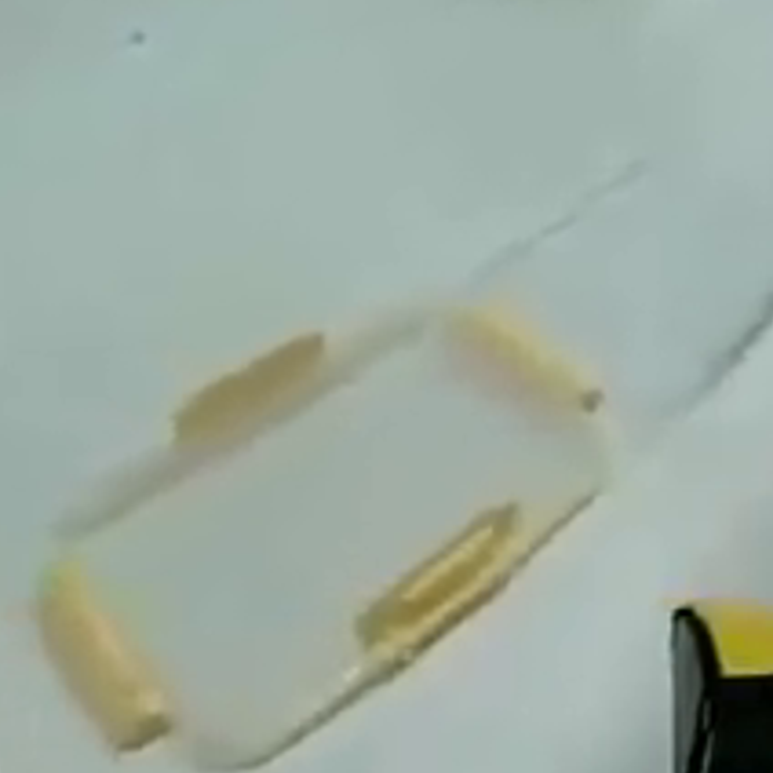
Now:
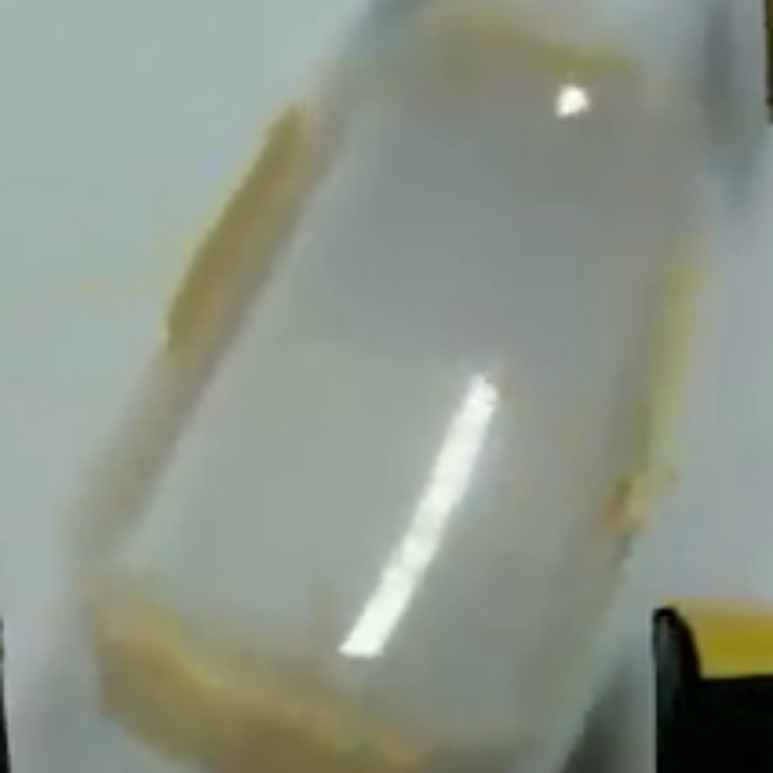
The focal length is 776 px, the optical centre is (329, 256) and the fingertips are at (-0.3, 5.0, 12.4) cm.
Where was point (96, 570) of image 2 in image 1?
[63, 549]
